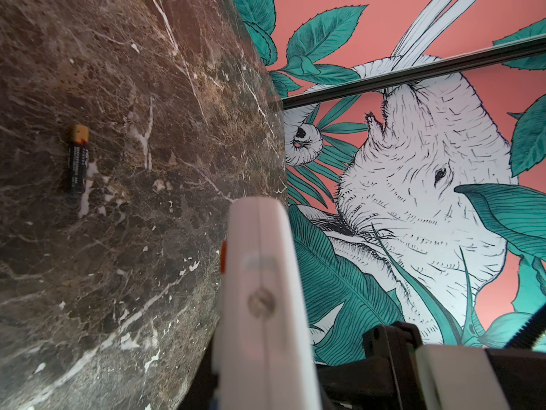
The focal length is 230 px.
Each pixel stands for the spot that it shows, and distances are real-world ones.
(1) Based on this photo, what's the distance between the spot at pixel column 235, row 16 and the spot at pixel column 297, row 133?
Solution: 48.5 cm
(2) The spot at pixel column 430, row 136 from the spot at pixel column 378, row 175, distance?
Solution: 18.9 cm
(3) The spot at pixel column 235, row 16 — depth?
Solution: 45.1 cm
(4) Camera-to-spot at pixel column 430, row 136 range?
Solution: 77.9 cm
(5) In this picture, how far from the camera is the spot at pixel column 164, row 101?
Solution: 23.7 cm
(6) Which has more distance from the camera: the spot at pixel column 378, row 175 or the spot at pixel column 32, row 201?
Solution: The spot at pixel column 378, row 175
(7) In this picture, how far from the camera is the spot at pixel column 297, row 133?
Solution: 89.6 cm
